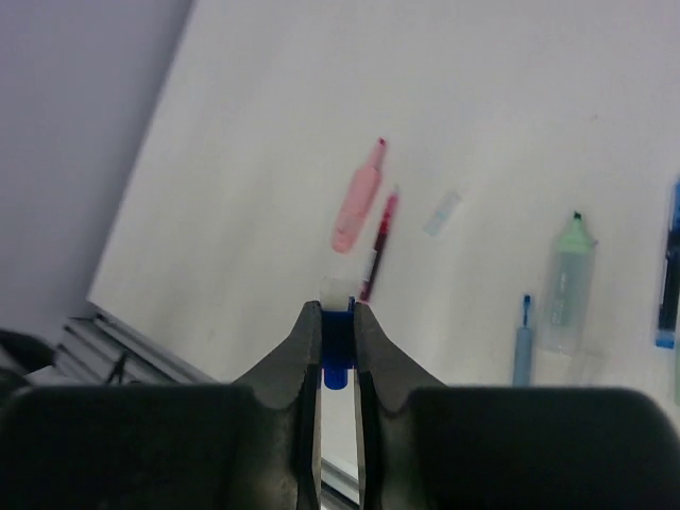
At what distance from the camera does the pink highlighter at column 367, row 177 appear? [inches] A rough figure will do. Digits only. 16
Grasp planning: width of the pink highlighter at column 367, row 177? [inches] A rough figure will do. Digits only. 1
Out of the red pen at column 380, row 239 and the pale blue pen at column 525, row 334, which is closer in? pale blue pen
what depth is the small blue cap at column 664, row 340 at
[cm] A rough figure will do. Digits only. 26
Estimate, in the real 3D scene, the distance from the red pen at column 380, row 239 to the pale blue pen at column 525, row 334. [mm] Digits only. 147
